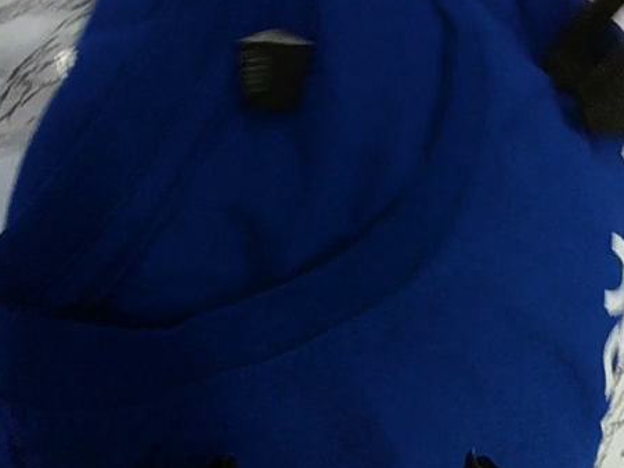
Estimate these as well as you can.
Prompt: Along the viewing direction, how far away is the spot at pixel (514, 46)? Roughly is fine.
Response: 16cm

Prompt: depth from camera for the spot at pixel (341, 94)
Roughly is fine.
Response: 13cm

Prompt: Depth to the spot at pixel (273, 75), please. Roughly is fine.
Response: 12cm

